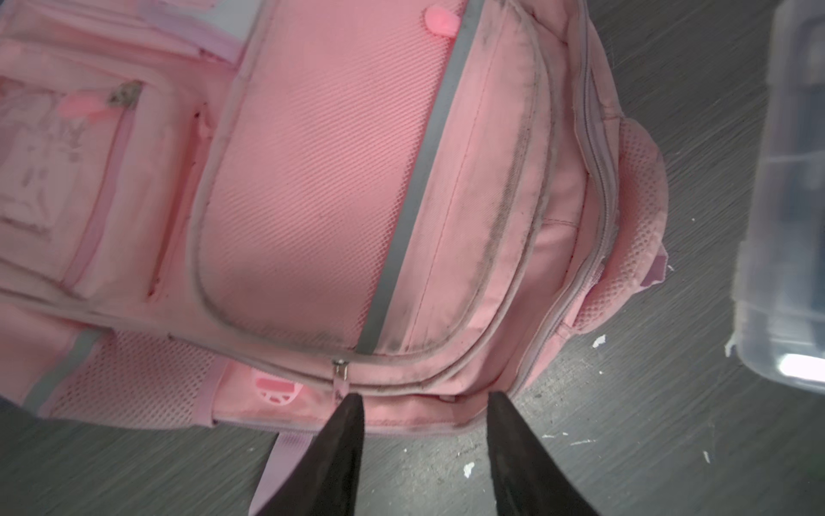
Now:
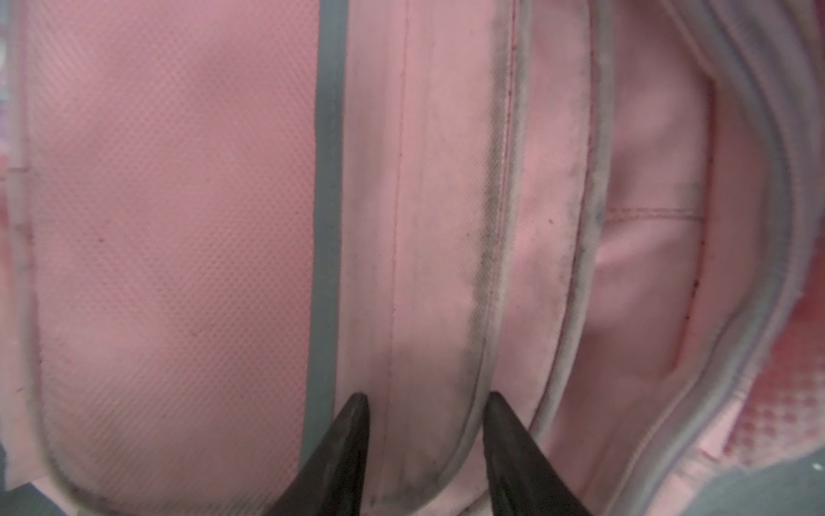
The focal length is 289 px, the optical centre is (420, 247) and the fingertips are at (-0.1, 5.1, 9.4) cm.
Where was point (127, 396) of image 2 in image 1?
[261, 243]
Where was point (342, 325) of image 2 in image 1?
[412, 236]
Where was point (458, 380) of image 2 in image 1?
[472, 278]
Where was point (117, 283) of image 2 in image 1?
[282, 169]
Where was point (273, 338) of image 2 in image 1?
[368, 234]
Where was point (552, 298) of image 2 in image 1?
[516, 251]
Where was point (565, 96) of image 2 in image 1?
[537, 159]
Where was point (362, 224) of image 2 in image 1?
[439, 183]
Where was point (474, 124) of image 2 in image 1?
[505, 154]
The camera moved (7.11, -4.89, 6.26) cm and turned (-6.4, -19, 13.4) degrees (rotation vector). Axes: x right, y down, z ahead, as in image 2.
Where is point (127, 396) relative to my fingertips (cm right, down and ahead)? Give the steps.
Match in image 1: (261, 243)
Lens distortion: small
Without the rotation = (261, 243) rotated by (6.4, 19, -13.4) degrees = (369, 235)
Shift in x = 369 - 127 = 242 px
Pixels from centre = 369 - 420 = -51 px
Depth = (focal length * move right - pixels from centre * move ahead) / shift = (289 * 7.11 - (-51) * 6.26) / 242 = (2054.79 - (-319.26)) / 242 = 2374.05 / 242 = 9.8 cm
Right of the camera ~ -10.0 cm
Down from the camera ~ 4.7 cm
Offset = (right, down, depth) - fingertips = (-10.0, 4.7, 9.8) - (-0.1, 5.1, 9.4) = (-9.9, -0.4, 0.4) cm
Is that point where the fingertips would close? no
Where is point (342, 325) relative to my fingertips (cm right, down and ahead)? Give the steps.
Match in image 1: (412, 236)
Lens distortion: small
Without the rotation = (412, 236) rotated by (6.4, 19, -13.4) degrees = (504, 193)
Shift in x = 504 - 342 = 162 px
Pixels from centre = 504 - 420 = 84 px
Depth = (focal length * move right - pixels from centre * move ahead) / shift = (289 * 7.11 - 84 * 6.26) / 162 = (2054.79 - 525.84) / 162 = 1528.95 / 162 = 9.4 cm
Right of the camera ~ -2.6 cm
Down from the camera ~ 2.3 cm
Offset = (right, down, depth) - fingertips = (-2.6, 2.3, 9.4) - (-0.1, 5.1, 9.4) = (-2.5, -2.8, 0.0) cm
Is that point where the fingertips would close? no
